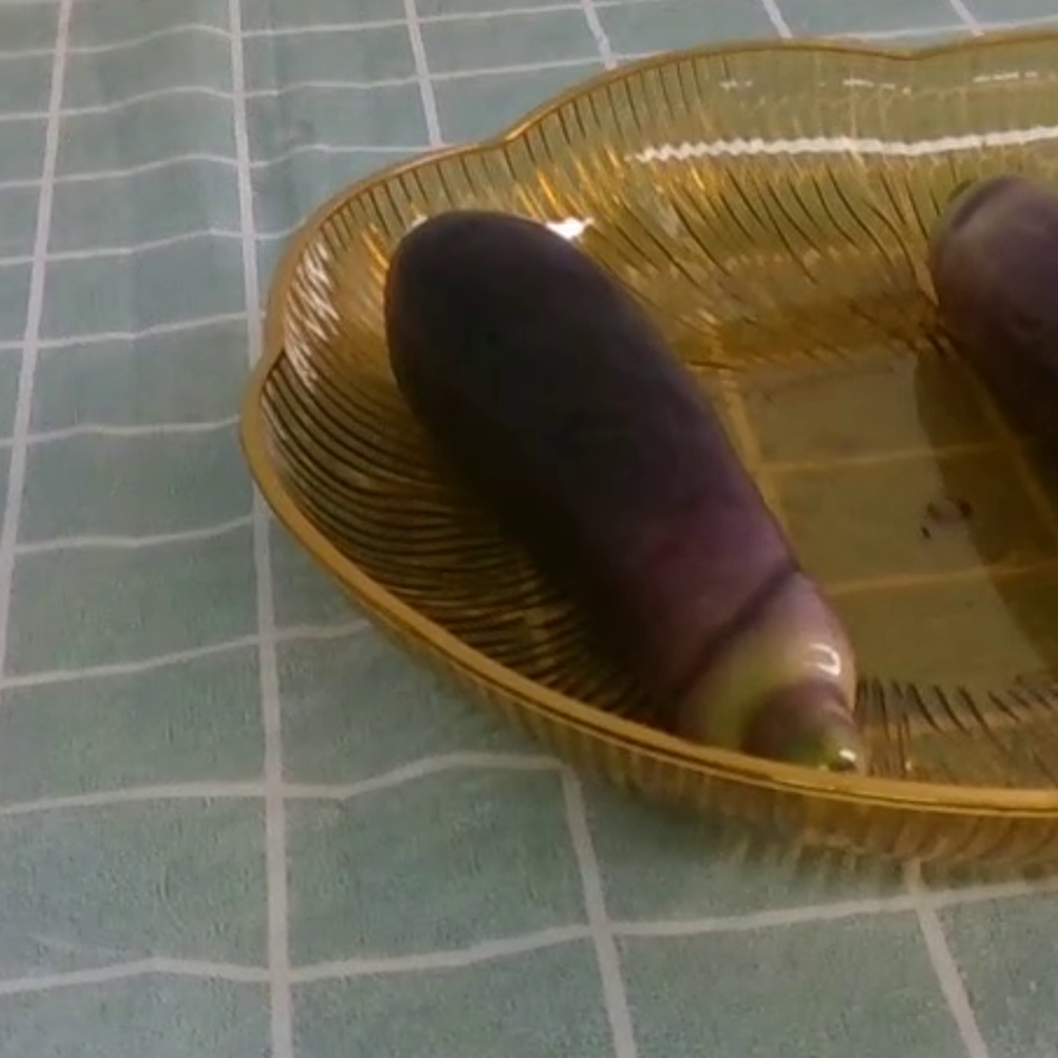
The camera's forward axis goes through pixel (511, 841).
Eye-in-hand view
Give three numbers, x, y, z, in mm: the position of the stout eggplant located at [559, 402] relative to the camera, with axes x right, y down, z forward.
(8, -74, 353)
